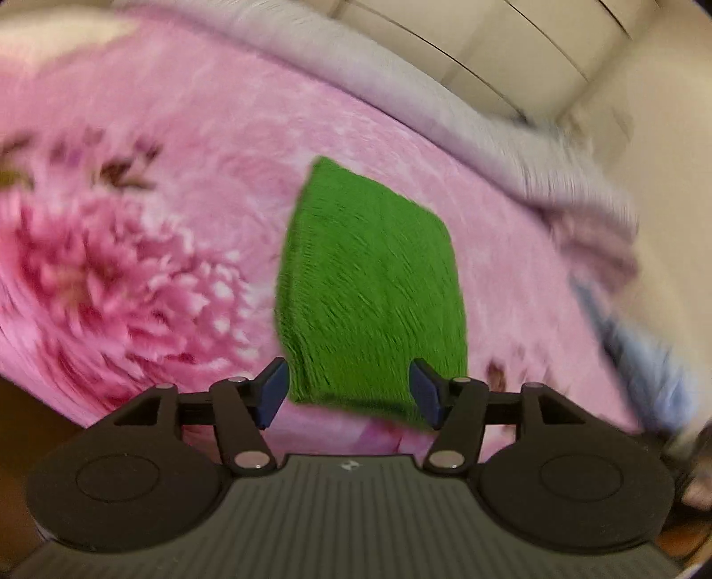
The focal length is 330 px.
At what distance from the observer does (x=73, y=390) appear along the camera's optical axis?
0.528ft

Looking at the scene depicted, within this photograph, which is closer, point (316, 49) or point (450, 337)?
point (450, 337)

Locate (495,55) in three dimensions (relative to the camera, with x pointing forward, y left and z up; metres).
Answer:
(1.699, -1.000, 1.571)

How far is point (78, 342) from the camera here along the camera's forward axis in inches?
6.85

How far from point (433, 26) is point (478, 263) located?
1994mm

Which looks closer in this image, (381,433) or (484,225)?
(381,433)

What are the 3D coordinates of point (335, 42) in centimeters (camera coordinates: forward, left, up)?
(72.3, 3.5, 65.5)

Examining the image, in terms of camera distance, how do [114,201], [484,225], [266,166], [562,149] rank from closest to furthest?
[114,201]
[266,166]
[484,225]
[562,149]

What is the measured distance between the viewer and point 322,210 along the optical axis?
0.323 meters

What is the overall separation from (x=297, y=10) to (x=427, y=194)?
744 millimetres

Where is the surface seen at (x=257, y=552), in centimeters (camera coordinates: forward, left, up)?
(3.7, 1.4, -4.0)

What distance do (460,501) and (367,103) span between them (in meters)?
0.906

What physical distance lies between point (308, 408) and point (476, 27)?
2411 mm

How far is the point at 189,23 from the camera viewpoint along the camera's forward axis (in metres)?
0.627

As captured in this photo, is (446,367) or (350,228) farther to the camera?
(350,228)

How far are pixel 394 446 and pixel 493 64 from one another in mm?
2425

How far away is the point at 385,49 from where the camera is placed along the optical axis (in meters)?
1.003

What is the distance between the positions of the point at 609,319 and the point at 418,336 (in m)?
0.910

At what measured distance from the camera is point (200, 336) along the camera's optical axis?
0.730ft

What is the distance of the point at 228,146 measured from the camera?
0.383 m

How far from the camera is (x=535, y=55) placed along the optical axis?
163.9 cm

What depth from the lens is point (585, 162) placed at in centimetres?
103.9

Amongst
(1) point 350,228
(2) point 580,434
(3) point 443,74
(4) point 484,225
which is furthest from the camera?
(3) point 443,74
